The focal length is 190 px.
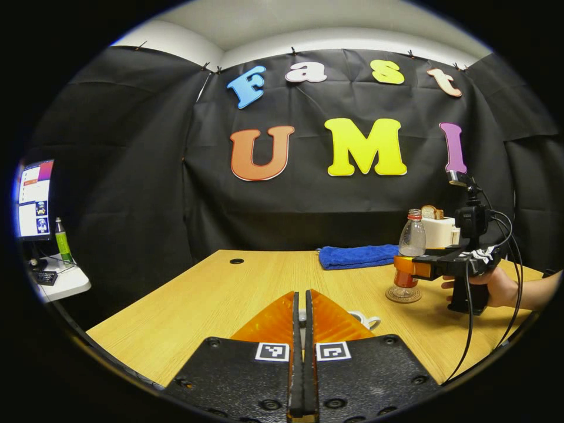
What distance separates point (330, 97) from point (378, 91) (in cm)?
27.8

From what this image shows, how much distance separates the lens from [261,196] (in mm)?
818

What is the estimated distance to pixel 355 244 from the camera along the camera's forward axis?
0.748 m

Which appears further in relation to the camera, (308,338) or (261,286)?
(261,286)

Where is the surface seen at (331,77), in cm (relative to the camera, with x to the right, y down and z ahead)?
(24.5, -86.2, 76.8)

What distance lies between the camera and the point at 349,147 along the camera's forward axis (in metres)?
0.741

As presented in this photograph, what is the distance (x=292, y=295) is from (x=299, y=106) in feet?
3.155

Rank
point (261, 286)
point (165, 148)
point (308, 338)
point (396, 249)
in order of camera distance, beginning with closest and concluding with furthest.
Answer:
1. point (308, 338)
2. point (261, 286)
3. point (396, 249)
4. point (165, 148)

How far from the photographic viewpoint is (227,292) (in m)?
0.416

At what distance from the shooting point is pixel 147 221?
0.701m

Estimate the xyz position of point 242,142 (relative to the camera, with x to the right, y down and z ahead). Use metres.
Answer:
(-0.201, -0.386, 0.861)

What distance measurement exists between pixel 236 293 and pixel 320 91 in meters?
1.056

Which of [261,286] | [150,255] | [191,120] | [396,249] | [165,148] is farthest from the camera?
[191,120]

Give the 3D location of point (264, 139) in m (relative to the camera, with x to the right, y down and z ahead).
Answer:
(-0.091, -0.392, 0.843)

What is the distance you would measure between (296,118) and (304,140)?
157mm

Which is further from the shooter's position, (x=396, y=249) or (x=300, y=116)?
(x=300, y=116)

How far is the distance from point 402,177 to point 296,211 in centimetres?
49.7

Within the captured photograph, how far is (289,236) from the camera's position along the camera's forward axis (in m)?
0.803

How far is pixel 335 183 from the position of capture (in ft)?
2.475

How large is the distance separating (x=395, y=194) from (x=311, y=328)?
779 mm

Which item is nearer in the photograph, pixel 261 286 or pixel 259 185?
pixel 261 286

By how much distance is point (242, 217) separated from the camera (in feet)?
2.768

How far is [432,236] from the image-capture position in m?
0.487
